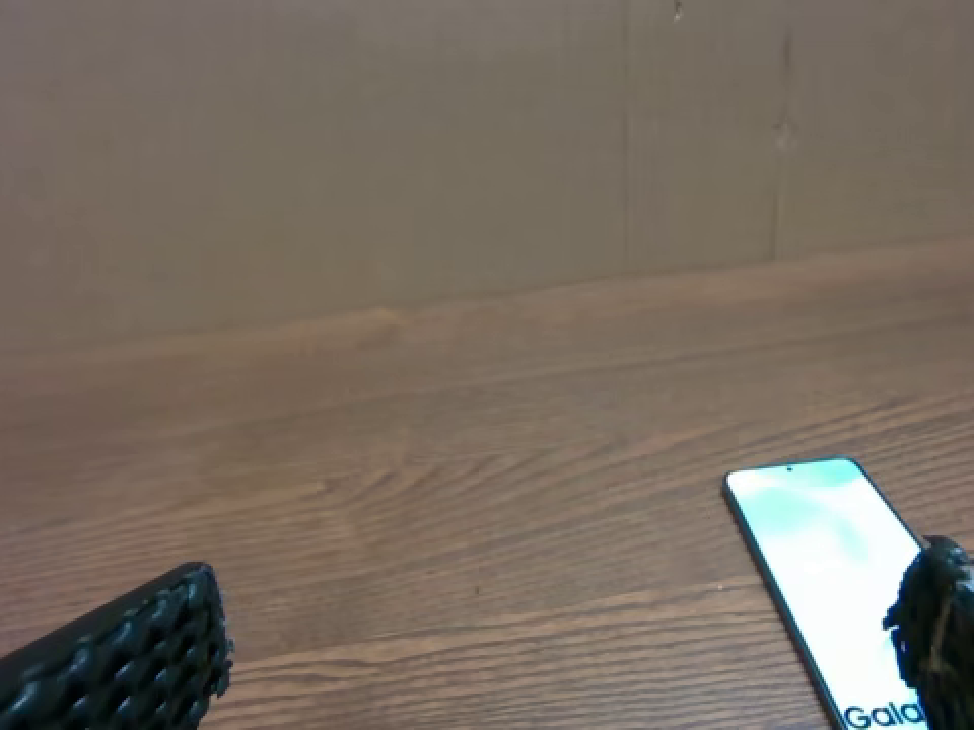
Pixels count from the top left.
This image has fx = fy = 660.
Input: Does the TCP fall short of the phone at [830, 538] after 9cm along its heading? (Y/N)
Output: Y.
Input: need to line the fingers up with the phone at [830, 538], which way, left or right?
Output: From what I can see, right.
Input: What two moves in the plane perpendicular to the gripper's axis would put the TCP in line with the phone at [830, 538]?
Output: The gripper should go 13.7cm to the right and 14.0cm down.
